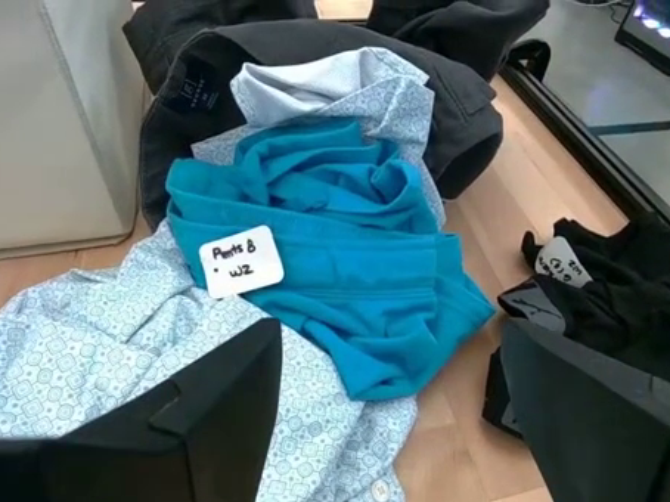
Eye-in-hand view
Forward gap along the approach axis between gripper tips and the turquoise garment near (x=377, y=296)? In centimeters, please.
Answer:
16.1
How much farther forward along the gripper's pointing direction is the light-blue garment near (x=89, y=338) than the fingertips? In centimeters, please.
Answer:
12.7
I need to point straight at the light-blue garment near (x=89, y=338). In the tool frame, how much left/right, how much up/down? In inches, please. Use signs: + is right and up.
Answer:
-5.7, -2.7
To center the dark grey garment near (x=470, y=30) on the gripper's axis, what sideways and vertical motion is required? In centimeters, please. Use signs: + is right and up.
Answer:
+9.5, +10.3
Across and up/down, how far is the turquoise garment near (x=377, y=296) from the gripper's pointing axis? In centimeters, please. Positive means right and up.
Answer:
+0.7, -5.7
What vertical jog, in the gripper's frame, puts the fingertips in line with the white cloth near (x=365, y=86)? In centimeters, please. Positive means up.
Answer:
+5.7
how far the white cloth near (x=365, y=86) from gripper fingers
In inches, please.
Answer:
8.7
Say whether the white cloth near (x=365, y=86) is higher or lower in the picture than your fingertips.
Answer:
higher
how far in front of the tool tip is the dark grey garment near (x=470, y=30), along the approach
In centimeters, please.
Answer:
36.0
